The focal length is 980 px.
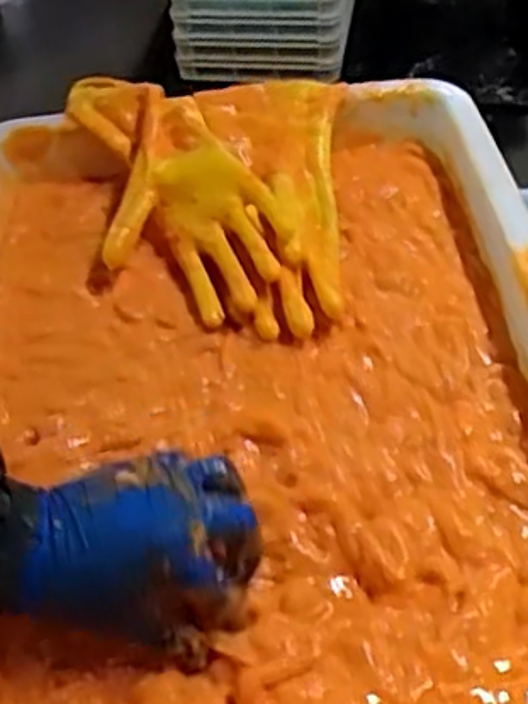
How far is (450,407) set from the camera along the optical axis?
0.61 metres

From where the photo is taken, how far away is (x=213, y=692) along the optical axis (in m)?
0.51

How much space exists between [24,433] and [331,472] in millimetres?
186

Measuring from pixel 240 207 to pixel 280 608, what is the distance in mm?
277

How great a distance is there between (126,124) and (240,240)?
0.495 feet

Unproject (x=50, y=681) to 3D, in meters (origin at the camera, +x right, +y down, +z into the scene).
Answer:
(-0.107, 0.161, 0.512)

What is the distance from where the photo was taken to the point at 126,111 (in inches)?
28.91

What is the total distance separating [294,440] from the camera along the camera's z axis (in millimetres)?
590

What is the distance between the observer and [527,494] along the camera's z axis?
0.57 metres

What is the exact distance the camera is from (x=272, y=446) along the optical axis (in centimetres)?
58.9

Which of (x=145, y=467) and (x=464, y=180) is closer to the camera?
(x=145, y=467)

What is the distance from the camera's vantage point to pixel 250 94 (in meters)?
0.75

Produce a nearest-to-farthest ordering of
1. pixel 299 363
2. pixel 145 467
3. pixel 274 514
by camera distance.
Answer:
pixel 145 467, pixel 274 514, pixel 299 363

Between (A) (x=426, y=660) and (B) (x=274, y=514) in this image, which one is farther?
(B) (x=274, y=514)

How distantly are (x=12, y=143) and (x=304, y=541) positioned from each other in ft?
1.25

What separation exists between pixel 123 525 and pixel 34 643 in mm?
86

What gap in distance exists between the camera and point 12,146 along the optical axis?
0.73 meters

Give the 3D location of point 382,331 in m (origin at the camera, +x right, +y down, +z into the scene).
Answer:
(0.077, -0.014, 0.650)

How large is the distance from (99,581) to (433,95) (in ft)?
1.57

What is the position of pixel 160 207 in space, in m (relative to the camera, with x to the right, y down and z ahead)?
(-0.073, -0.102, 0.685)

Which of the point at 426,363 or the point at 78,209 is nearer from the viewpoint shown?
the point at 426,363

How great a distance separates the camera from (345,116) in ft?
2.53

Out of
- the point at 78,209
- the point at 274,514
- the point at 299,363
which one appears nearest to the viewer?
the point at 274,514
